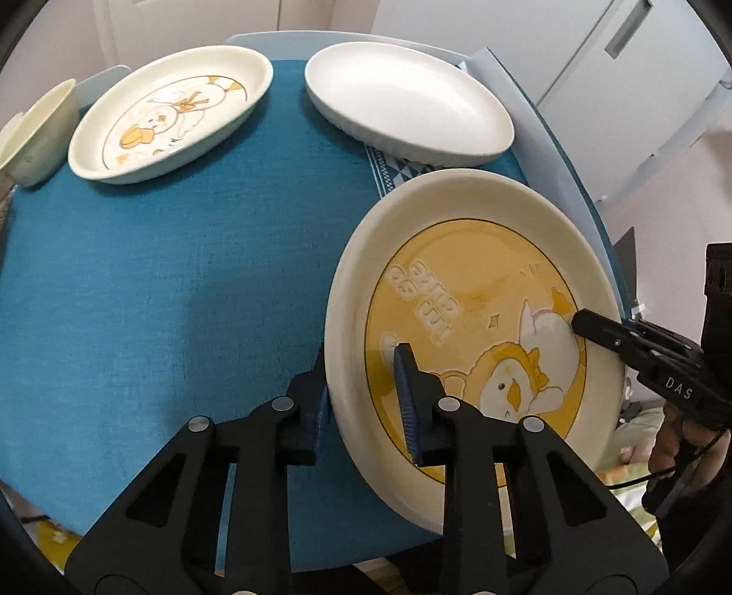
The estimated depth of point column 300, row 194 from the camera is 0.19 m.
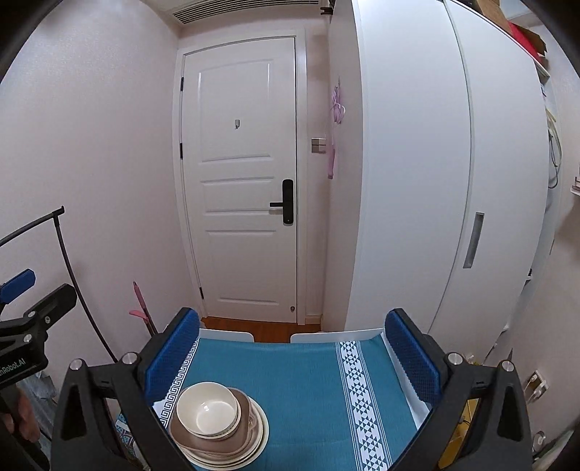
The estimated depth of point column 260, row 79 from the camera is 1.04 m.
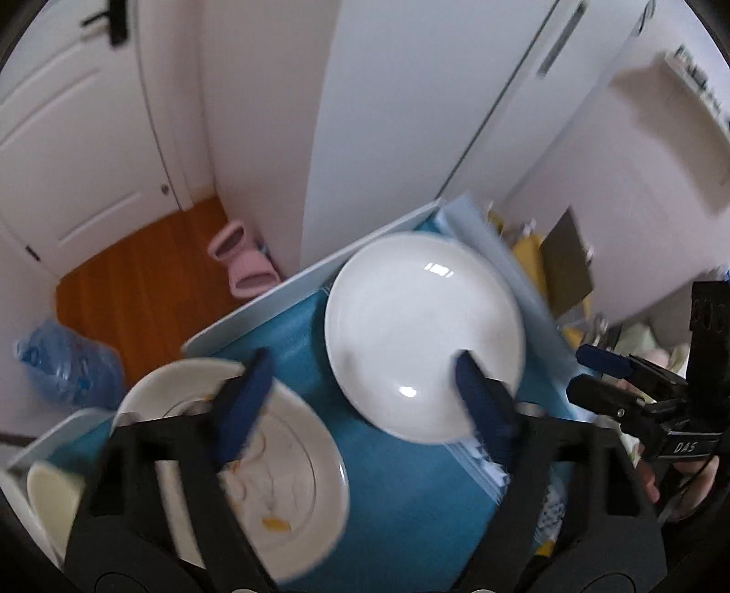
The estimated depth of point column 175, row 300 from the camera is 0.88 m.
